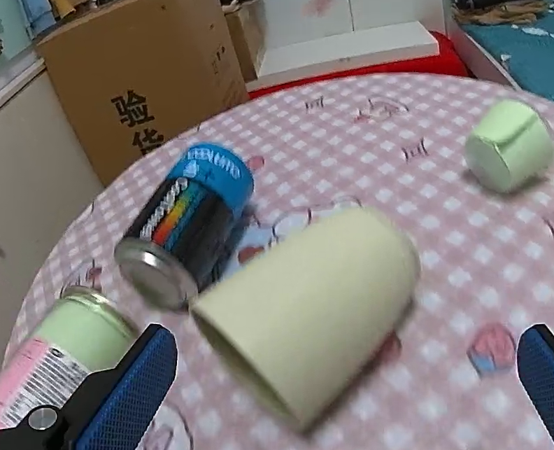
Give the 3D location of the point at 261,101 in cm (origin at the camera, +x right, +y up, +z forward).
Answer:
(-2.2, 15.0, 51.5)

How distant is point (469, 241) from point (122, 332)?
0.224 metres

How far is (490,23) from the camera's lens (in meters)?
1.224

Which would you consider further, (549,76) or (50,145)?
(50,145)

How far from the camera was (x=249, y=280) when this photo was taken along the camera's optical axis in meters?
0.192

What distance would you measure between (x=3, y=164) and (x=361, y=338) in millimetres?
995

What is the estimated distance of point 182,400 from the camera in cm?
24.0

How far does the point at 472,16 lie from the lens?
1.260 meters

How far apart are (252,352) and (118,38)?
1001 mm

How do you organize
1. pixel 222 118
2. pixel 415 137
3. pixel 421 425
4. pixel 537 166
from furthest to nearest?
pixel 222 118 → pixel 415 137 → pixel 537 166 → pixel 421 425

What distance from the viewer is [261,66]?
1.519 m

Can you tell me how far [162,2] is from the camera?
2.875ft

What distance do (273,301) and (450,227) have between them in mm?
158

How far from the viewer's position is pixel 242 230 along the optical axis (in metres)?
0.340

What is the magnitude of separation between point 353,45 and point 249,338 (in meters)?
1.491

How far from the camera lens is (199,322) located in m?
0.220

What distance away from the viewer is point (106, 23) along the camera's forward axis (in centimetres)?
91.2

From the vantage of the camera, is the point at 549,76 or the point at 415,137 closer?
the point at 415,137

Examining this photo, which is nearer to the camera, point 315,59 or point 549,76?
point 549,76

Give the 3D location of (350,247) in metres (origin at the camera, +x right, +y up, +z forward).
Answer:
(0.034, -0.011, 0.199)

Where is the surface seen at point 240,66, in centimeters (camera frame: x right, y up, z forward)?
(-13.4, 53.5, 139.5)

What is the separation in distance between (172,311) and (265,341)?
0.147 meters

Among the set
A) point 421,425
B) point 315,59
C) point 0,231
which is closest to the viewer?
point 421,425
